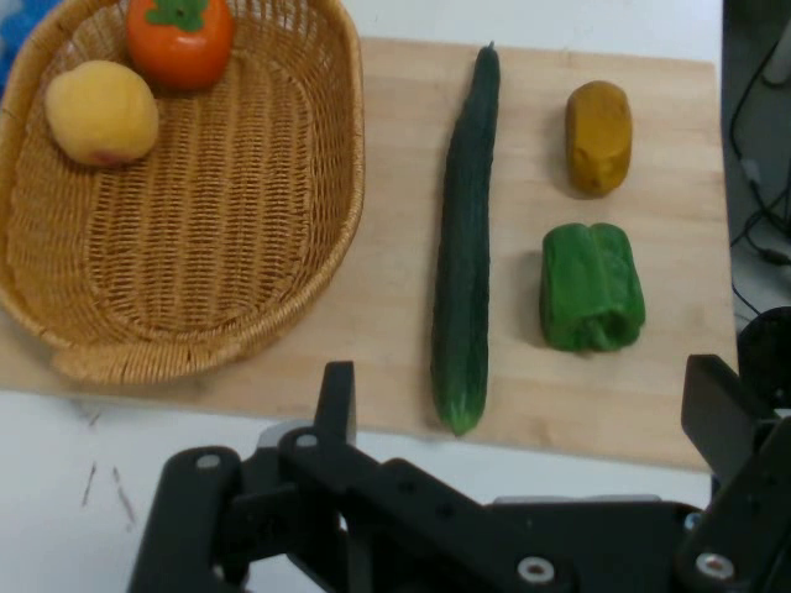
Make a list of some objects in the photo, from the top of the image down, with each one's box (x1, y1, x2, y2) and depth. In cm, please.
wicker basket: [0, 0, 363, 383]; 57.0 cm
orange persimmon: [126, 0, 234, 90]; 58.9 cm
wooden cutting board: [0, 40, 737, 467]; 55.4 cm
green cucumber: [431, 43, 501, 436]; 50.3 cm
yellow potato: [44, 61, 158, 166]; 55.2 cm
yellow potato: [566, 82, 633, 196]; 56.6 cm
green bell pepper: [540, 224, 645, 351]; 48.7 cm

